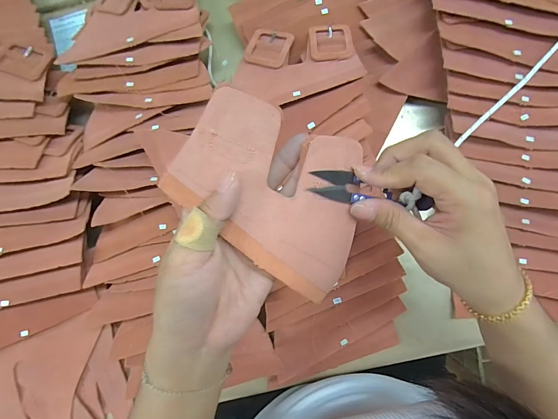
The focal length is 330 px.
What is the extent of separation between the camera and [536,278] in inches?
14.23

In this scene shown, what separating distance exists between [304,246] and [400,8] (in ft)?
1.04

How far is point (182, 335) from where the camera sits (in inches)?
7.78

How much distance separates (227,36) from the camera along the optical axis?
0.42m

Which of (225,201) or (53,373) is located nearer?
(225,201)

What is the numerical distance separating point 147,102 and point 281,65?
154 mm

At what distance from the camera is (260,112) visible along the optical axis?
0.20 m

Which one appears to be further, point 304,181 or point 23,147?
point 23,147

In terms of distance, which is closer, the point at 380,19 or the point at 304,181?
the point at 304,181

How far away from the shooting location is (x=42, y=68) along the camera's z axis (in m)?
0.37

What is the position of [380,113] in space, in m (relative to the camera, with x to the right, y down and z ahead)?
(0.117, -0.111, 0.377)

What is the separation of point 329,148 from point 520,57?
0.27 m

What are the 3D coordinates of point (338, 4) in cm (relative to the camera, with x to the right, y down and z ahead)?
(6.9, -23.5, 37.4)

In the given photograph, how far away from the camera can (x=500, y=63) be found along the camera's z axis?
13.21 inches

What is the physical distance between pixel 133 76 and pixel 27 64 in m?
0.12

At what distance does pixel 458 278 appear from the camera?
0.21 meters

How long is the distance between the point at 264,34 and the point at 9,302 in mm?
398

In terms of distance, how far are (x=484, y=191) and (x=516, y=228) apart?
0.21 m

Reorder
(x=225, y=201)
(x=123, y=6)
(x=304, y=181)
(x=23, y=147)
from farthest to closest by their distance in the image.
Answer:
(x=123, y=6), (x=23, y=147), (x=304, y=181), (x=225, y=201)

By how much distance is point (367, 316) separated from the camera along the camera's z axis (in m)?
0.36

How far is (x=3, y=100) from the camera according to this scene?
35.1 cm

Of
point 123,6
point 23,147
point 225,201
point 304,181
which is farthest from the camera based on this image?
point 123,6

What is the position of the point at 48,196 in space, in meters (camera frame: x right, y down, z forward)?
(-0.237, -0.013, 0.335)
